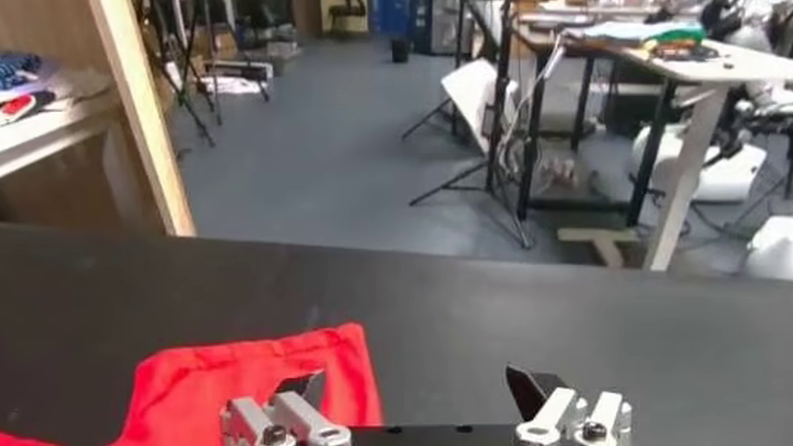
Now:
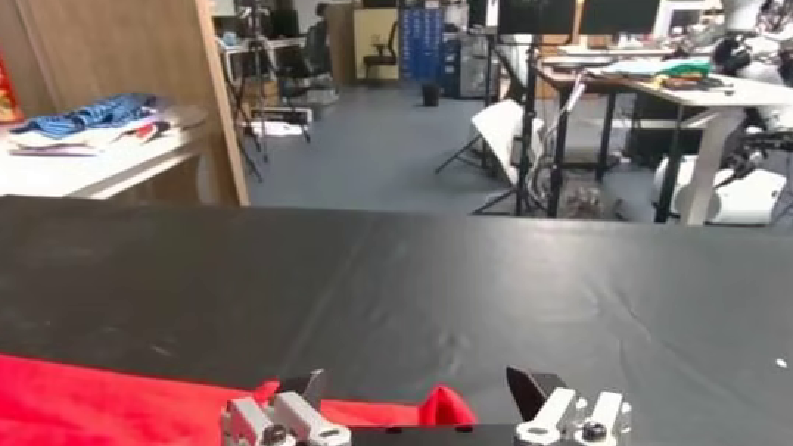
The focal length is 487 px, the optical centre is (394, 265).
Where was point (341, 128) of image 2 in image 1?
[303, 86]
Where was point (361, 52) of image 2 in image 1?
[327, 1]
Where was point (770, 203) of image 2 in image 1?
[748, 180]
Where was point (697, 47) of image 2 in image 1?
[684, 7]
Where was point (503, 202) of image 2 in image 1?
[473, 176]
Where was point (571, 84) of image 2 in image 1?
[549, 47]
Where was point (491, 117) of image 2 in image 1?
[462, 79]
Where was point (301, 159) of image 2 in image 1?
[258, 121]
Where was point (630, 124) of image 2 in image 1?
[607, 88]
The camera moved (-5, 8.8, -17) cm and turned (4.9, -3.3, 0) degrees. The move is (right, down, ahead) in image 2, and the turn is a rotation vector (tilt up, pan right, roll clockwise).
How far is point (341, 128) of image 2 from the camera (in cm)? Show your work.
In image 1: (303, 86)
Lens distortion: small
Without the rotation = (303, 86) rotated by (-4.9, 3.3, 0) degrees = (334, 133)
Parallax in x = 334 - 341 = -7 px, too small to triangulate
Depth by eye ~ 467.9 cm
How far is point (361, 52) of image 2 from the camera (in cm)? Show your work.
In image 1: (327, 1)
Lens distortion: small
Without the rotation = (327, 1) rotated by (-4.9, 3.3, 0) degrees = (358, 54)
Parallax in x = 358 - 361 = -3 px, too small to triangulate
Depth by eye ~ 673.2 cm
